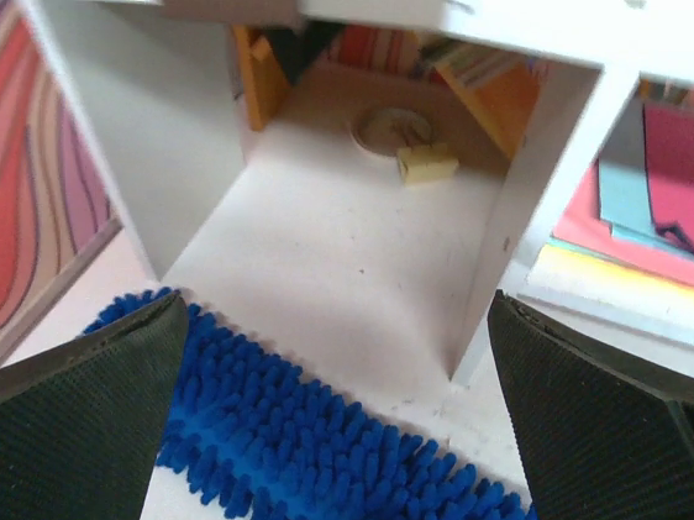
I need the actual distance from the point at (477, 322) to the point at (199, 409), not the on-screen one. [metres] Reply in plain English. Measured in 3D, the distance from the point at (477, 322) to the point at (199, 409) is 0.174 metres.
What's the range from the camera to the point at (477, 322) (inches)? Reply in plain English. The point at (477, 322) is at a depth of 11.6 inches.
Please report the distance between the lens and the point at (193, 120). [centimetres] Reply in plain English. Looking through the camera, the point at (193, 120) is about 36.1 centimetres away.
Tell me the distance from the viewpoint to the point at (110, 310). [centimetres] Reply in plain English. From the lens, the point at (110, 310) is about 33.0 centimetres away.
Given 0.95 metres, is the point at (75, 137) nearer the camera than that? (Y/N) Y.
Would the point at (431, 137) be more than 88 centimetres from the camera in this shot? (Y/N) N.
